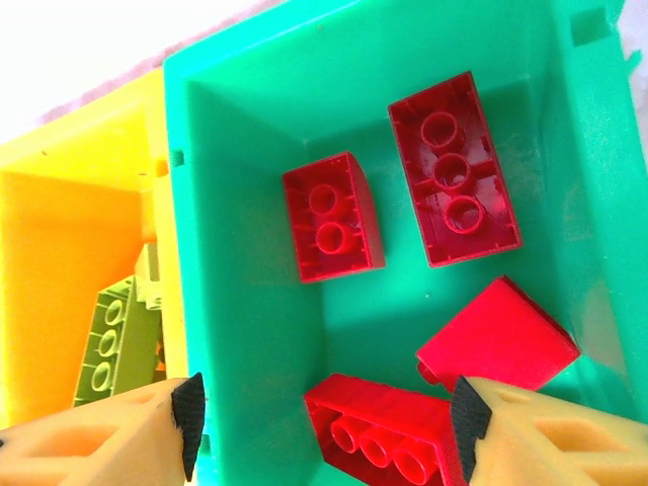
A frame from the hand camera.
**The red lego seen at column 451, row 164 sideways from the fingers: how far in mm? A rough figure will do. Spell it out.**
Right by forty-six millimetres.

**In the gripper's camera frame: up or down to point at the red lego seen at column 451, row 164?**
Up.

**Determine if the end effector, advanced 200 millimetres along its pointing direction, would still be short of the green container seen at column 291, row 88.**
Nope.

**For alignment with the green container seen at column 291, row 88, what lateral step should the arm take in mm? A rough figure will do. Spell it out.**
Left by twelve millimetres.

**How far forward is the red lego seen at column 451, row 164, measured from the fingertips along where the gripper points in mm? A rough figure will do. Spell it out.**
Seventy-six millimetres.

